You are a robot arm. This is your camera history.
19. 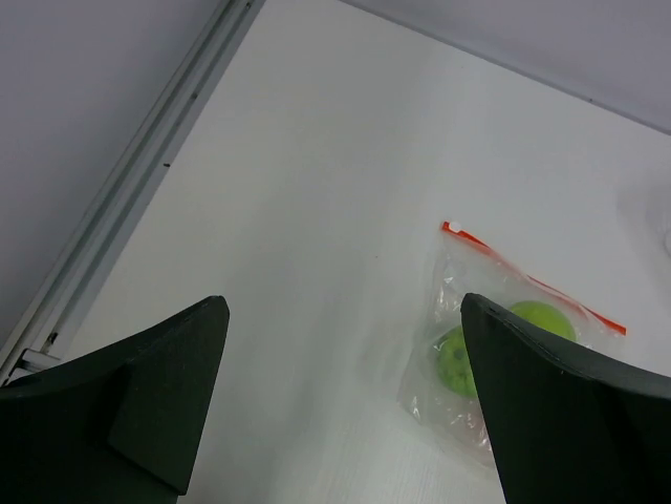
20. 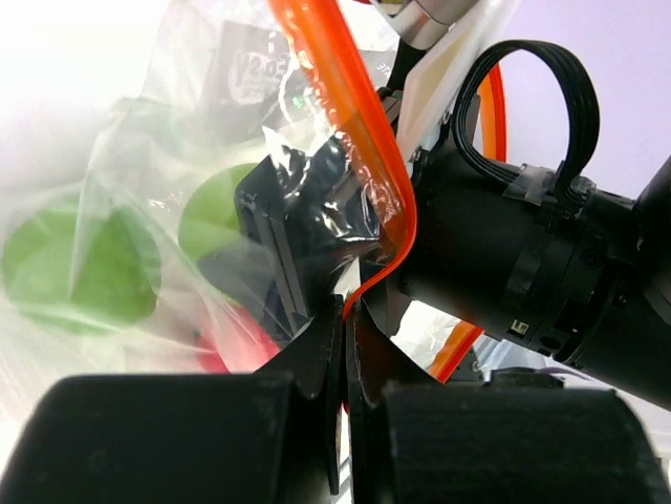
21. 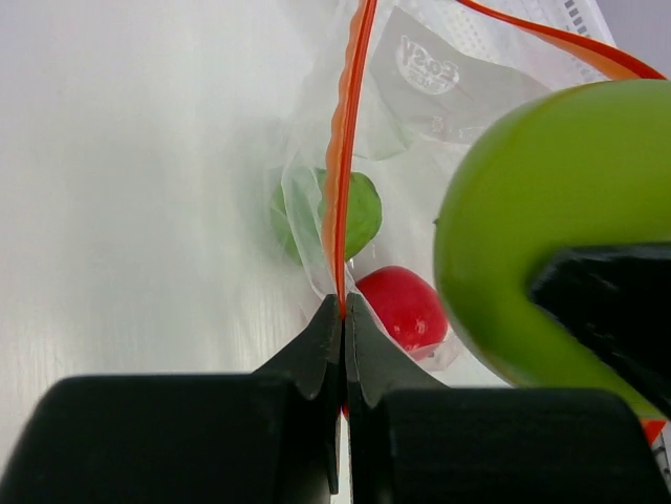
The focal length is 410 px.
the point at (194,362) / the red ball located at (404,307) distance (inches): 5.8
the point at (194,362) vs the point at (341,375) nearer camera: point at (341,375)
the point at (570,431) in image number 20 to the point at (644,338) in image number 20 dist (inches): 4.2
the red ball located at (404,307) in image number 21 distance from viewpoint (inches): 11.5
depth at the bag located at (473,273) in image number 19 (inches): 20.3
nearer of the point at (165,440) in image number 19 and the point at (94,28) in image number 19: point at (165,440) in image number 19
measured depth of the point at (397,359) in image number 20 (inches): 3.5
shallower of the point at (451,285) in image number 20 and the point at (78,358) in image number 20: point at (451,285) in image number 20
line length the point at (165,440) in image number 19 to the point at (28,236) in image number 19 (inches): 16.1
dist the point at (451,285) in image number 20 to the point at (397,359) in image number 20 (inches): 2.0
